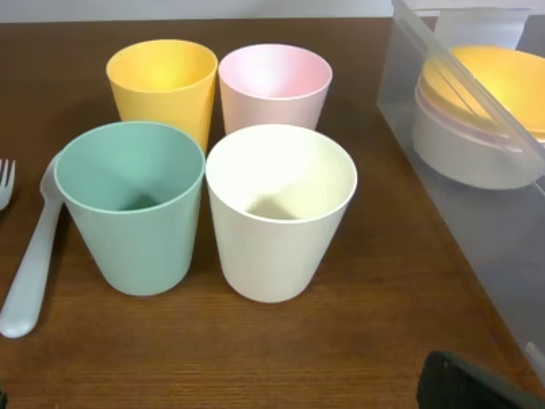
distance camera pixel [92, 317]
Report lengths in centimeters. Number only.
24.8

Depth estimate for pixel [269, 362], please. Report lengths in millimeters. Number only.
240

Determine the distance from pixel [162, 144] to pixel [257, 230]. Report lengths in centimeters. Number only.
8.7

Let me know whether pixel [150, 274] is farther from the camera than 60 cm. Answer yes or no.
no

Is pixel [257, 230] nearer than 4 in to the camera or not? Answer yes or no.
no

